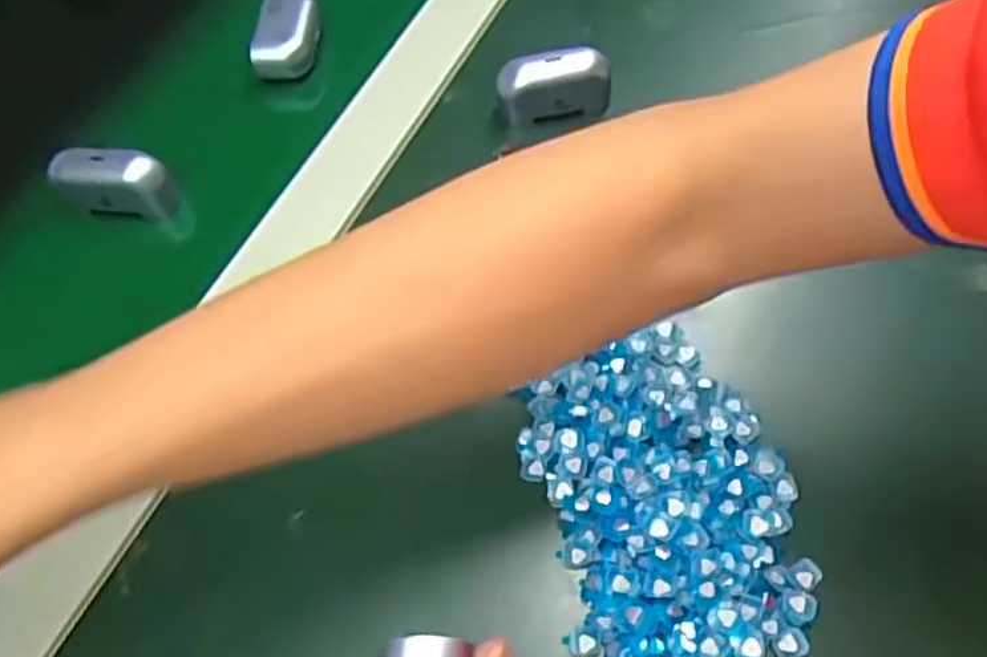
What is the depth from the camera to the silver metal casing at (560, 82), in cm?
42.0
